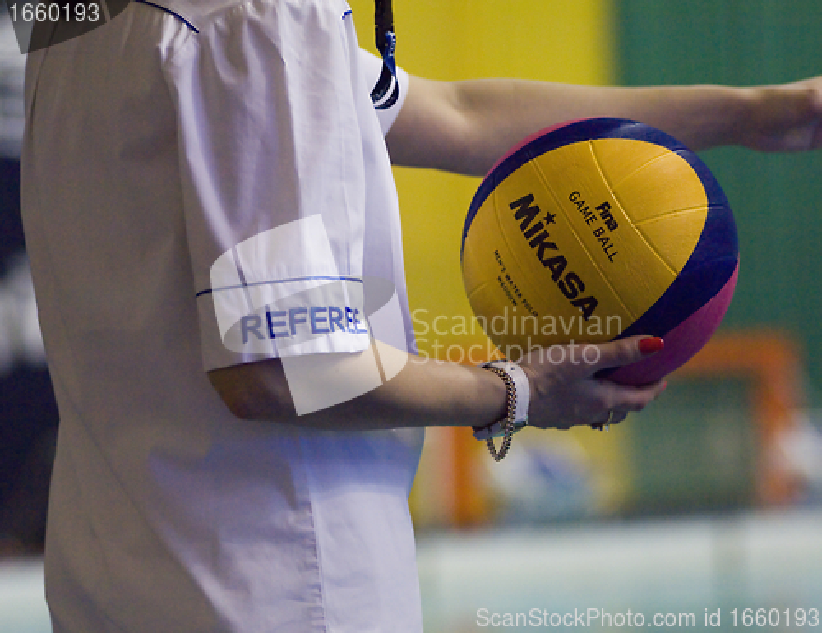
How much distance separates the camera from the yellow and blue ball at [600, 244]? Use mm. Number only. 917
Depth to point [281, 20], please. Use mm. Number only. 730
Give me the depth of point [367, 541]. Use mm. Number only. 796
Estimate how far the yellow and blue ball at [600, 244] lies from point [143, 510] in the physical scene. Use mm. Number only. 397
